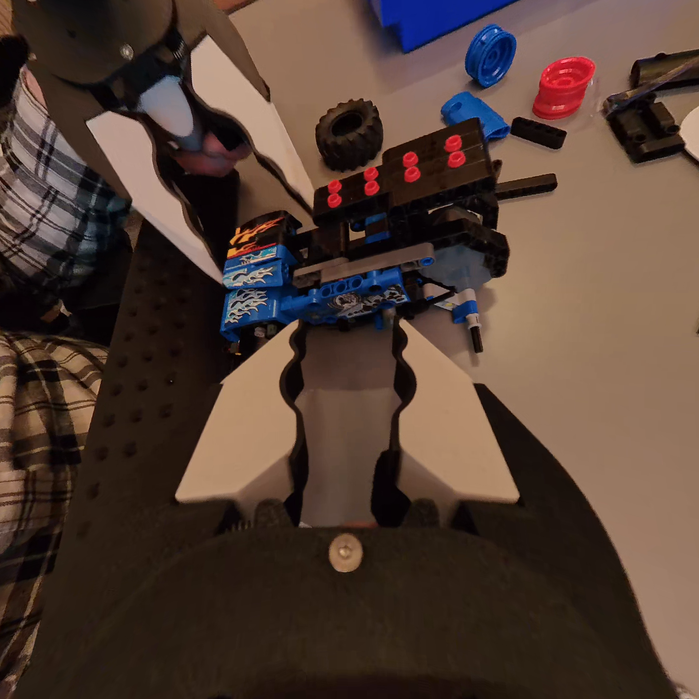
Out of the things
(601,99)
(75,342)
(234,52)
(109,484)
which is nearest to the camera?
(234,52)

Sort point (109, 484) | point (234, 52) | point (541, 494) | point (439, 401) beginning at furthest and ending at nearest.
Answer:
point (109, 484) → point (234, 52) → point (439, 401) → point (541, 494)

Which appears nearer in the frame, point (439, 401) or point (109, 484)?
point (439, 401)

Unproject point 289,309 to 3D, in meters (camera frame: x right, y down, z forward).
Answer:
(-0.030, -0.021, 0.150)

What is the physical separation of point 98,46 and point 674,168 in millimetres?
318

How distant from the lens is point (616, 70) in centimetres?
21.0

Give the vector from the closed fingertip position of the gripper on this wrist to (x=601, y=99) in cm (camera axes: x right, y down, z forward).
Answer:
(17.5, -15.9, 5.2)

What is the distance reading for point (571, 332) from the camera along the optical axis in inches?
6.20

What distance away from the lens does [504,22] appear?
0.264 meters

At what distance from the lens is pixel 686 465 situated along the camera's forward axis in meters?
0.126

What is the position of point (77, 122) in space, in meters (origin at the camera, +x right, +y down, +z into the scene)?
(-0.140, -0.117, 0.151)

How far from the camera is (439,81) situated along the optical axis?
0.260 meters

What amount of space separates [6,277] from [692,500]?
0.551 m

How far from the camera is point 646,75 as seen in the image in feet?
0.628

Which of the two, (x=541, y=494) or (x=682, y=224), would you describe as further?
(x=682, y=224)

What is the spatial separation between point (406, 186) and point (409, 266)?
1.20 inches

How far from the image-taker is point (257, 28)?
407 mm

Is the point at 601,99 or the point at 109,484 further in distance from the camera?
the point at 601,99

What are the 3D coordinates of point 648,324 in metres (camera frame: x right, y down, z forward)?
(0.152, -0.013, 0.148)

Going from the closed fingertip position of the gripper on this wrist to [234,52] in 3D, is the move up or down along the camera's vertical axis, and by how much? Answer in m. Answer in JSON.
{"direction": "up", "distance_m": 0.141}

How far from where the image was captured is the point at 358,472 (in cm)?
16.3

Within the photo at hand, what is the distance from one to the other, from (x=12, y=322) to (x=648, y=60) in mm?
624

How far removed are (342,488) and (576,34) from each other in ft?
1.255

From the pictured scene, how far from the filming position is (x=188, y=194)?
0.273 meters

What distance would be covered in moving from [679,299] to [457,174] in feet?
0.460

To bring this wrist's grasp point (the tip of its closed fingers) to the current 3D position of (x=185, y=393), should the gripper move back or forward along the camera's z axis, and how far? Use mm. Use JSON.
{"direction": "forward", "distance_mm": 38}

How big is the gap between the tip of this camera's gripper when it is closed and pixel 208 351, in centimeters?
11.4
